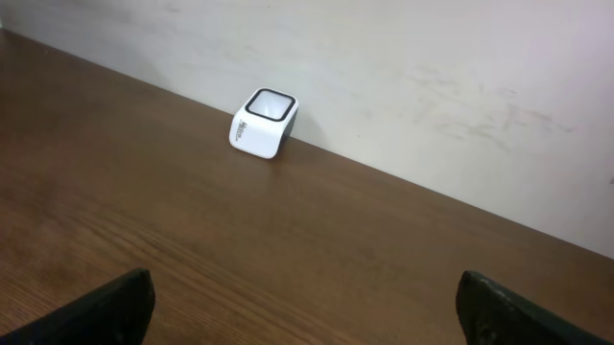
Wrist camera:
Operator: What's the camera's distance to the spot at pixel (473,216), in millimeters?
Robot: Looks like 563 millimeters.
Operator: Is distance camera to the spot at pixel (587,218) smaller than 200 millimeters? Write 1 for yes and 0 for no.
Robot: 0
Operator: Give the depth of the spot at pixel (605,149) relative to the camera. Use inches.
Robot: Looks like 19.5 inches.
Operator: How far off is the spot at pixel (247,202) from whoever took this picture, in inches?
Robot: I'd say 16.8 inches.
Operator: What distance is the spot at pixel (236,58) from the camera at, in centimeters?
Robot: Depth: 64.0 centimeters.
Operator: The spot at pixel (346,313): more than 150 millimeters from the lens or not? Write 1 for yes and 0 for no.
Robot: 1
